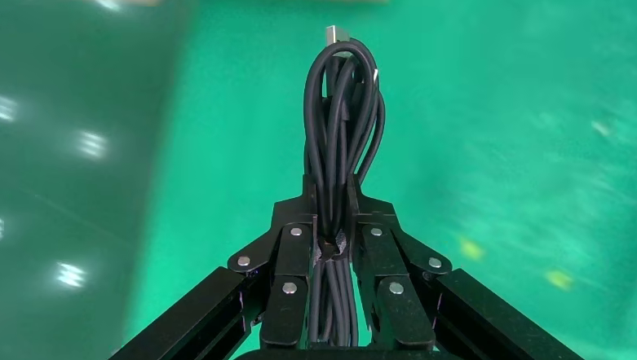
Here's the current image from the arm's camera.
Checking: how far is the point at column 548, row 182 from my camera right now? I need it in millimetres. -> approx. 274 millimetres
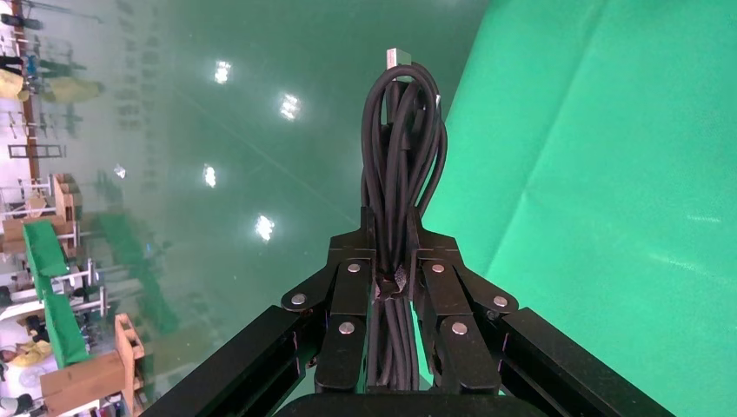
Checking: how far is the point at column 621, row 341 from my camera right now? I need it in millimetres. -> approx. 330 millimetres
